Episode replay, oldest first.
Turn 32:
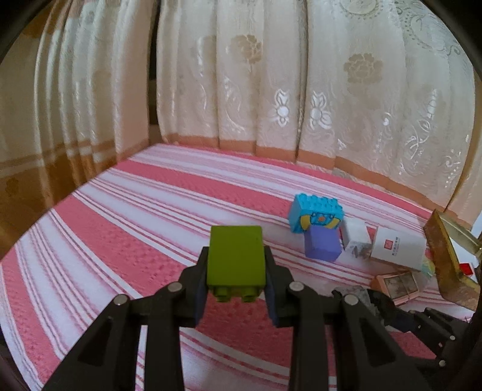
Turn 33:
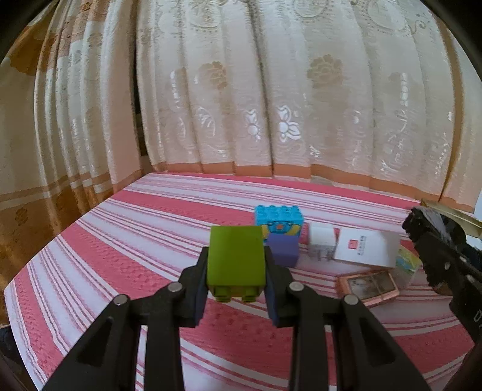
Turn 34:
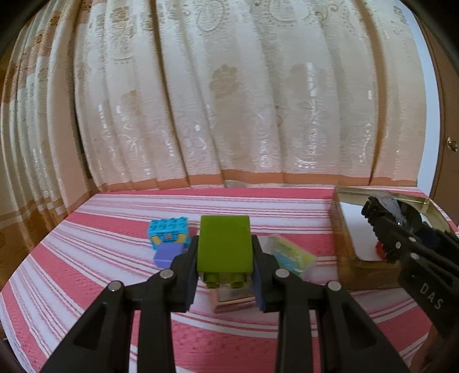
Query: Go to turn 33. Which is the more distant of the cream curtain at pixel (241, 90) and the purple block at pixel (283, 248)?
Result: cream curtain
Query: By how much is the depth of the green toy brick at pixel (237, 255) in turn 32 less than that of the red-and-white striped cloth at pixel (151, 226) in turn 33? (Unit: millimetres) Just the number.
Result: 196
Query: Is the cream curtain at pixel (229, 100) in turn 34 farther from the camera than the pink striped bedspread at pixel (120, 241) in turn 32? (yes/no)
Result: yes
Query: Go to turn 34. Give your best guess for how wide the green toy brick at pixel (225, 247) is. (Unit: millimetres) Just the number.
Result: 31
